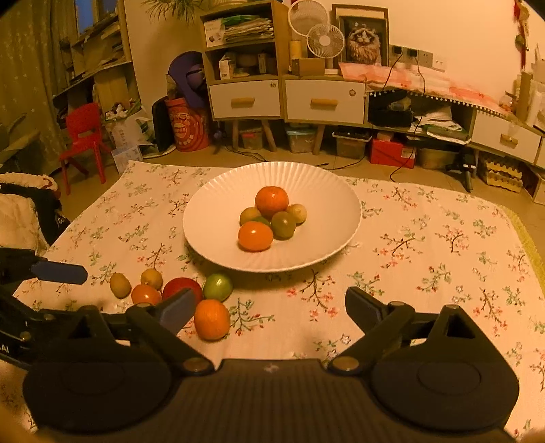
Tell me if the orange would slide into a 6 centimetres opening without touching the sides. (Y/N)
Y
What depth does the camera see the floral tablecloth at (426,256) at, in centimetres?
about 25.6 centimetres
Looking at this photo, what's the depth of the green fruit, in centimetres?
about 23.7 centimetres
How far does the camera sit from the orange, in centimetres?
about 30.8 centimetres
How far is the white ribbed plate at (211,211) away from the green fruit at (218,287), in centimetres?
about 11.5 centimetres
Please give distance of the orange at (271,201) from the red chair at (83,136). Measure in centimetres.
about 175.7 centimetres
